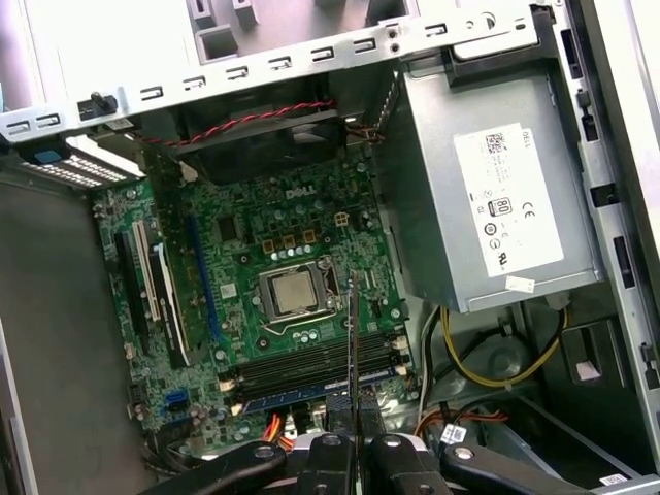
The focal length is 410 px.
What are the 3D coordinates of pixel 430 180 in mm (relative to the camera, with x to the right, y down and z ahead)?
(55, -38, 220)

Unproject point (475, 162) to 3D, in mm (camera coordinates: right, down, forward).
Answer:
(80, -48, 220)

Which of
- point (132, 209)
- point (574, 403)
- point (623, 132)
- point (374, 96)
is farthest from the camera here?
point (132, 209)

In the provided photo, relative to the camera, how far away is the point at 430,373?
0.35 m

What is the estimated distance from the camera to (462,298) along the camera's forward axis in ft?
0.71

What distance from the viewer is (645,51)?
0.667 feet

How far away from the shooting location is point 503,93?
0.726 ft

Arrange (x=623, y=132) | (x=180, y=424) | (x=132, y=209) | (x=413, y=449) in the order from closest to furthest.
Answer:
(x=413, y=449), (x=623, y=132), (x=180, y=424), (x=132, y=209)

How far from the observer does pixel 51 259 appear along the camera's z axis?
0.29 m

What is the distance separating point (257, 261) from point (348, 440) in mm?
255

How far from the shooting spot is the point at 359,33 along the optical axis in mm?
207

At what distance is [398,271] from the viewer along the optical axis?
0.36 metres

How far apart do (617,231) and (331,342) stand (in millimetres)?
223

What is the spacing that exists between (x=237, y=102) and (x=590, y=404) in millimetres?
292

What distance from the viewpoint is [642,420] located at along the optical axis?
21.4 centimetres

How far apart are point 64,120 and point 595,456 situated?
1.171 feet

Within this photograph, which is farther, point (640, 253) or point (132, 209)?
point (132, 209)

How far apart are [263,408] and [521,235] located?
234 mm

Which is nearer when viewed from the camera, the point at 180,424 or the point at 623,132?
the point at 623,132

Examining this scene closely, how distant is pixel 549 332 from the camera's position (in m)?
0.32

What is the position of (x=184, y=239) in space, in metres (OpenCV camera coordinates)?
(-0.114, -0.010, 0.323)

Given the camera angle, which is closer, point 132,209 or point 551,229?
point 551,229

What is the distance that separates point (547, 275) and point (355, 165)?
0.19m
